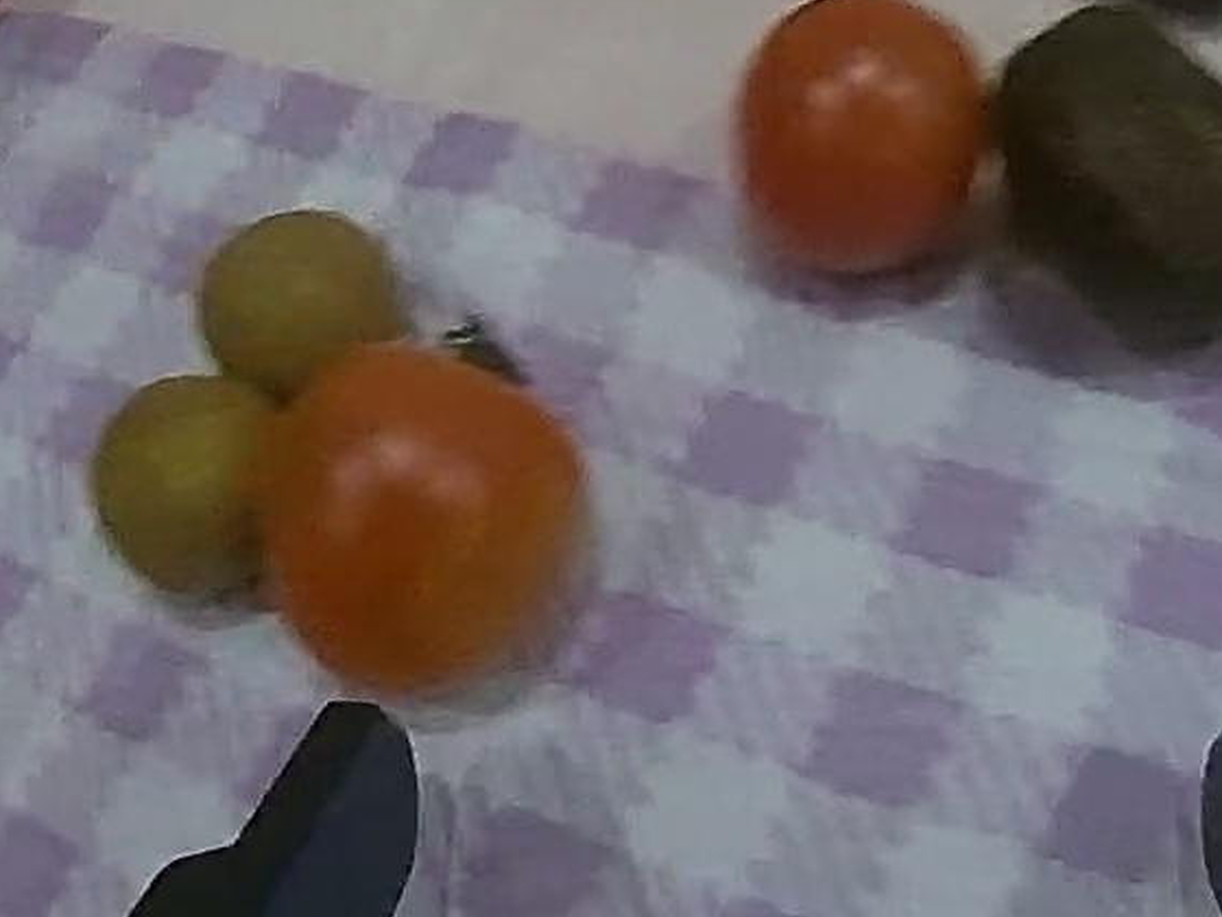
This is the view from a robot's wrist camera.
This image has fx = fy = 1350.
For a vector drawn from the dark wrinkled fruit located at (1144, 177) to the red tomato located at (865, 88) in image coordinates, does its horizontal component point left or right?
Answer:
left
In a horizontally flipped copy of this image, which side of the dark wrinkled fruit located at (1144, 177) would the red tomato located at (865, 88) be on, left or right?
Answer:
right
